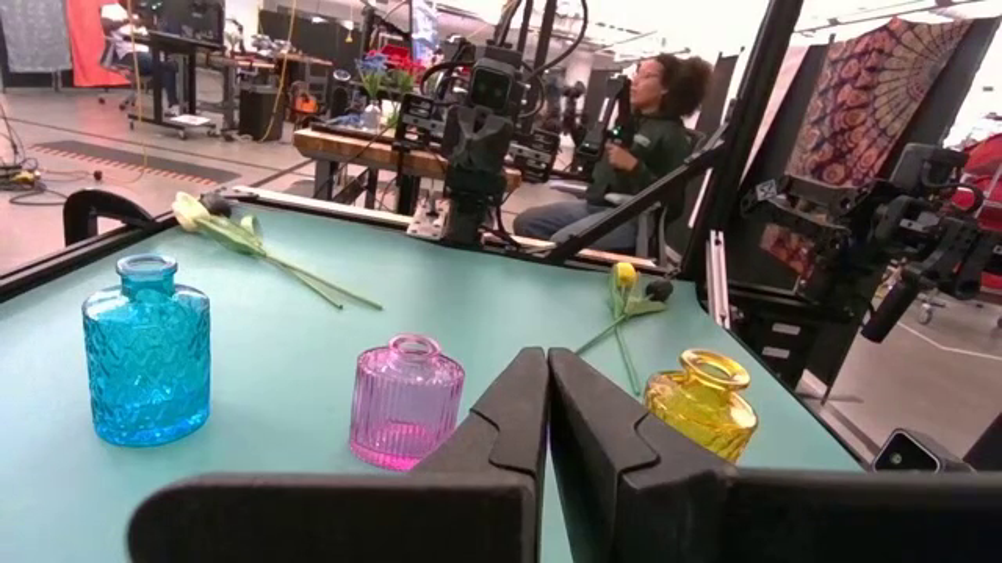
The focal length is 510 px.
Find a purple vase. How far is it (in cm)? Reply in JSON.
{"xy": [409, 380], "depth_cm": 31.5}
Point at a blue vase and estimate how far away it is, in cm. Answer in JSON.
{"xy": [147, 313], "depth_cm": 29.5}
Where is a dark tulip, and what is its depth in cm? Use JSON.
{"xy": [659, 290], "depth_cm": 73.6}
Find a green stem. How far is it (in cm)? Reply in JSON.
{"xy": [623, 318], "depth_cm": 64.9}
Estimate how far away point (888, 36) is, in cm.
231.9
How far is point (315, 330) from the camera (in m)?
0.481
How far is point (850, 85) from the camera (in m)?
2.532
